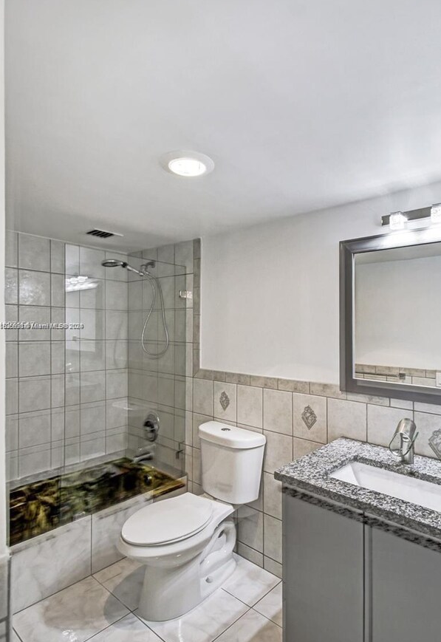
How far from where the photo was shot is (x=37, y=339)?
153cm

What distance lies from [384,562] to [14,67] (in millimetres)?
1799

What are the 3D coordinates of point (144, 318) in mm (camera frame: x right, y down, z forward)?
(-562, -21, 2695)

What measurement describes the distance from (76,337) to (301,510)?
1.55 meters

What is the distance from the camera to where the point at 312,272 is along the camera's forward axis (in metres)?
2.01

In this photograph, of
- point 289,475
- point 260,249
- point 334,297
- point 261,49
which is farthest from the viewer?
point 260,249

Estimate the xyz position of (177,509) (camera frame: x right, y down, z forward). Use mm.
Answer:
(-238, 1051, 2009)

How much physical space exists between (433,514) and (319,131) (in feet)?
4.22

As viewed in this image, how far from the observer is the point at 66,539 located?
2.05 m

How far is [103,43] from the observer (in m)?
0.84

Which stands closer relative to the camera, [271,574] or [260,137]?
[260,137]

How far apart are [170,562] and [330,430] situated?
3.38ft

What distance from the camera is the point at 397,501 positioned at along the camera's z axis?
3.96 ft

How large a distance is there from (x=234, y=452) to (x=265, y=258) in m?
1.18

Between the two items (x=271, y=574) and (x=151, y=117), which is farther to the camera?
(x=271, y=574)

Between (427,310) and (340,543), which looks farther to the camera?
(427,310)

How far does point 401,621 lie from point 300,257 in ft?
5.33

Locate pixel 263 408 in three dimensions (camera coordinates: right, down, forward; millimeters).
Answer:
(263, 534, 2205)

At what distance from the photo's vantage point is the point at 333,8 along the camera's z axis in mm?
744

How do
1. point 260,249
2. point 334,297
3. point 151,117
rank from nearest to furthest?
1. point 151,117
2. point 334,297
3. point 260,249

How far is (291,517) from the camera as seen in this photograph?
1.42m

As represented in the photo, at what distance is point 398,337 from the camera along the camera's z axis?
173 cm

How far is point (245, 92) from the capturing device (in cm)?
101
